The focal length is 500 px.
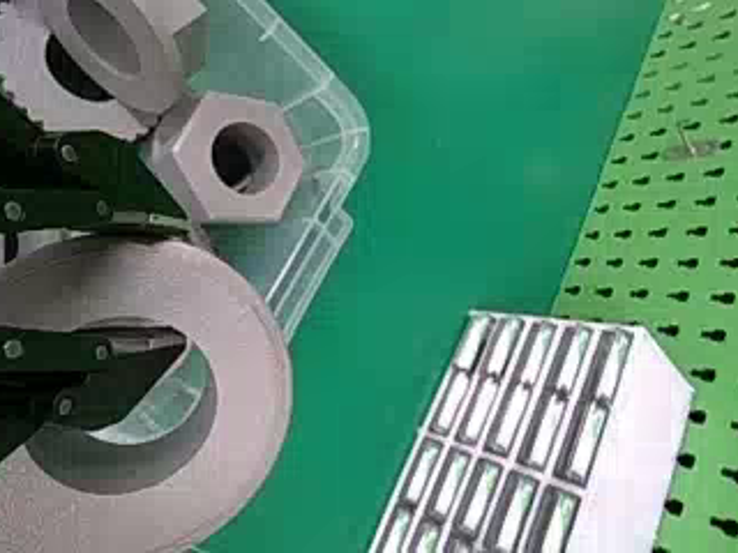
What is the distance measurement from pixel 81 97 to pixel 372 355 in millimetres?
357

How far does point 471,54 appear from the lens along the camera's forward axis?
635 mm

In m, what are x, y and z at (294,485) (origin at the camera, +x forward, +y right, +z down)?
(0.499, -0.075, 0.210)

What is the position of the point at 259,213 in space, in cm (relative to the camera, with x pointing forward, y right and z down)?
(35.8, -7.7, -4.5)

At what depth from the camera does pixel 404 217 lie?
0.577m

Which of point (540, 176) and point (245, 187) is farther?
point (540, 176)

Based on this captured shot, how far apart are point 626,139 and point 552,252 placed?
26.4 centimetres

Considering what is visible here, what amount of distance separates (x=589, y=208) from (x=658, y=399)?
0.393m

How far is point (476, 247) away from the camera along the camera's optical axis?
0.648 metres

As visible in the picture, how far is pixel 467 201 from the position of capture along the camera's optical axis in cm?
63.5

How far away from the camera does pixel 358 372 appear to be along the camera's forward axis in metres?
0.542

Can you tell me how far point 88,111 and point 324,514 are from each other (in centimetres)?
42.7

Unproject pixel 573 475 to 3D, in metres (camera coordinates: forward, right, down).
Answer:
(0.427, 0.179, 0.175)

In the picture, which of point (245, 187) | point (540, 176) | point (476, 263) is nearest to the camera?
point (245, 187)

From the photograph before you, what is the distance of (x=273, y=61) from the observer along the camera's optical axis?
34.8cm

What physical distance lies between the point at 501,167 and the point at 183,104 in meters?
0.446

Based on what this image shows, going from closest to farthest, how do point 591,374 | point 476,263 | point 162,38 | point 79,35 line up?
point 162,38, point 79,35, point 591,374, point 476,263

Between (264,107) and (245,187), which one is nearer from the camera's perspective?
(264,107)

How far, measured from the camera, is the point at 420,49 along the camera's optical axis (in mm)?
586

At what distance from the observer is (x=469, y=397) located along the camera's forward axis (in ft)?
1.848

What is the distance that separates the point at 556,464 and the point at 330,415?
0.745ft

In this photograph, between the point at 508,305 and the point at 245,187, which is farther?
the point at 508,305

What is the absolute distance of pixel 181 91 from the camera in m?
0.310
